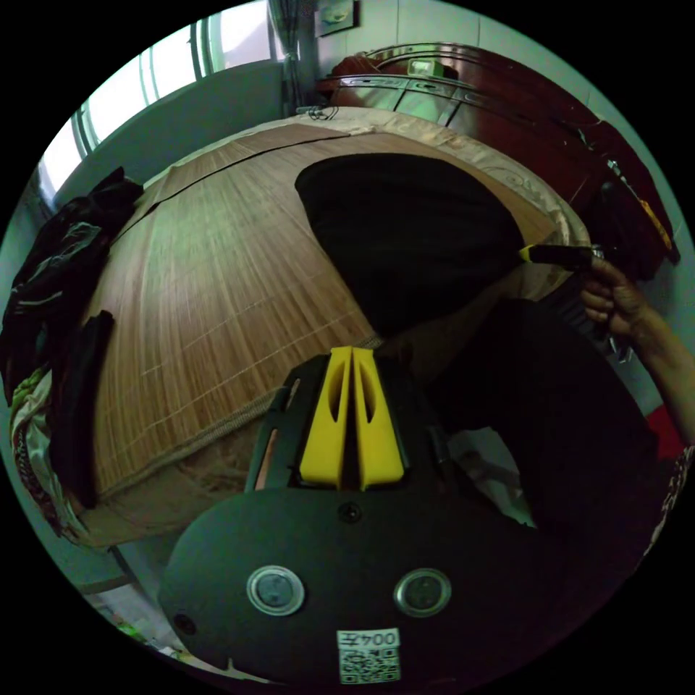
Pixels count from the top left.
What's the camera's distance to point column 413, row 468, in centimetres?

6.1 centimetres

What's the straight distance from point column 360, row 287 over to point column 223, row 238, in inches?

10.3 inches

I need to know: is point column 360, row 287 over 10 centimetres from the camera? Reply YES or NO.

YES

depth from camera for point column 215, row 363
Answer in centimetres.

18.9 centimetres

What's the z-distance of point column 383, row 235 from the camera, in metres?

0.229 metres

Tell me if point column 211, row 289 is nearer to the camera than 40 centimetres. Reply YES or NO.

YES

